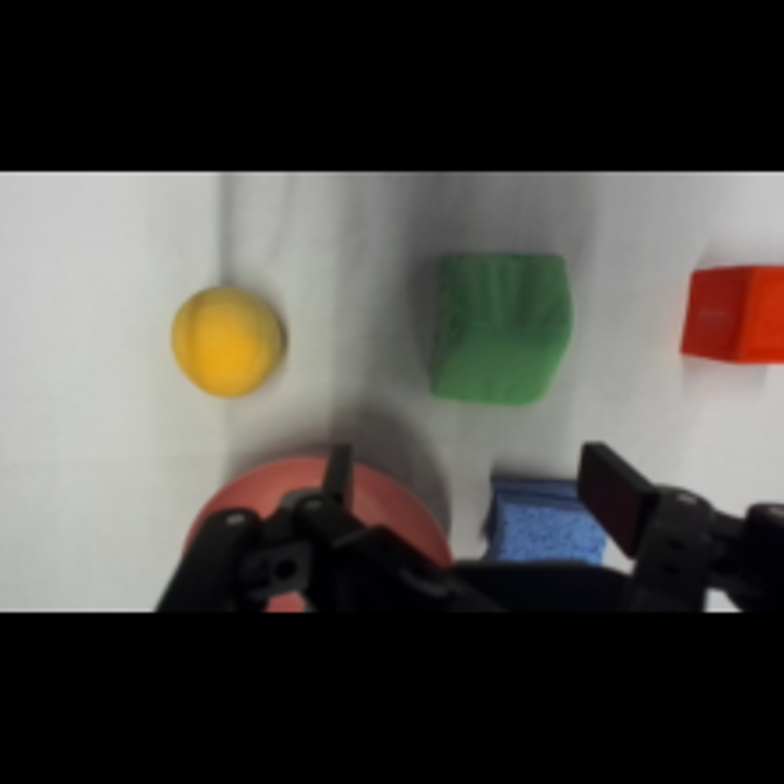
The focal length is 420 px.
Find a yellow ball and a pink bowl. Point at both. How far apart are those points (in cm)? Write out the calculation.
Yellow ball: pixel (225, 341), depth ≈ 24.0 cm
Pink bowl: pixel (379, 498), depth ≈ 30.7 cm
Difference in the image plane ≈ 13.6 cm
Depth difference = 30.7 - 24.0 = 6.7 cm
Total distance = √(difference in the image plane² + depth difference²) = √(13.6² + 6.7²) = 15.2 cm
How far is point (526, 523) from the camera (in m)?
0.277
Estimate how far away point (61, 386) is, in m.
0.308
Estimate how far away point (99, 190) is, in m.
0.282
